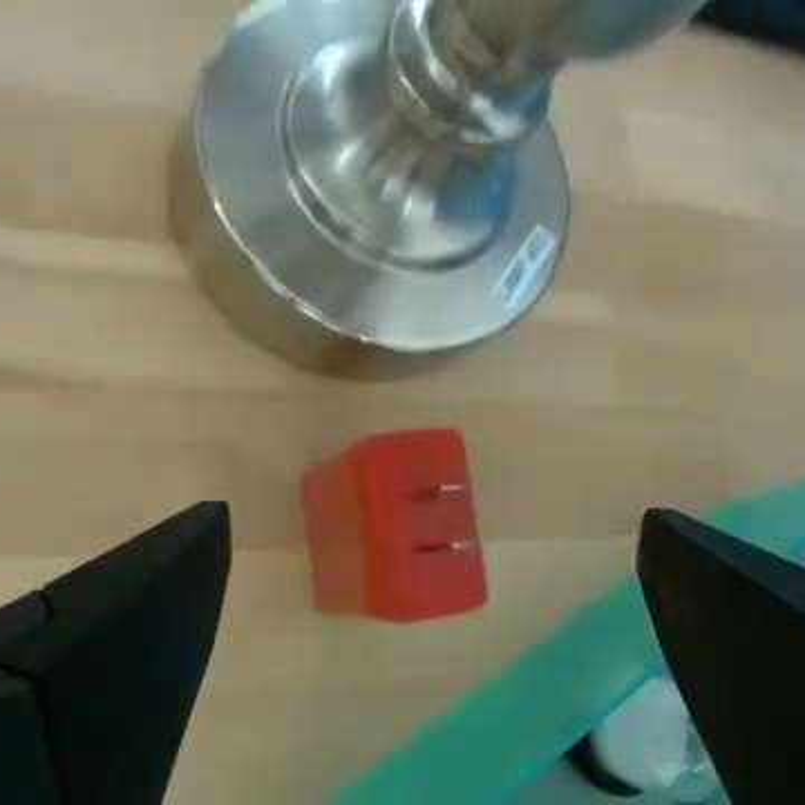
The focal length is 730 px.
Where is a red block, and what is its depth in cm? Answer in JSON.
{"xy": [390, 513], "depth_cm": 17.4}
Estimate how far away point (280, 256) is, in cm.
20.1
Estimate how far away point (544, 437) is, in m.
0.263
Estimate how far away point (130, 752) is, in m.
0.075
